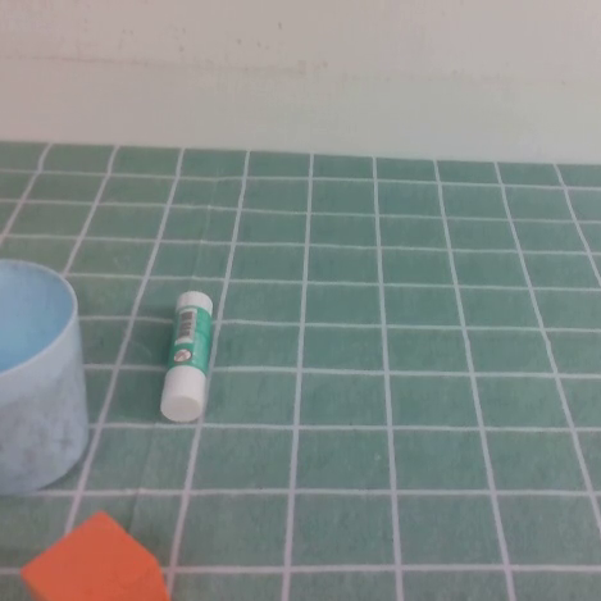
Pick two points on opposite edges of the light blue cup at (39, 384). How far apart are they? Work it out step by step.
Physical size ≈ 10.0 cm
Opposite edges: (39, 265), (39, 488)
Size in pixels = 488 - 265 = 223 px
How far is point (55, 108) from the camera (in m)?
0.58
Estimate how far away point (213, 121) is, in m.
0.59
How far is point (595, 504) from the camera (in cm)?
37.4
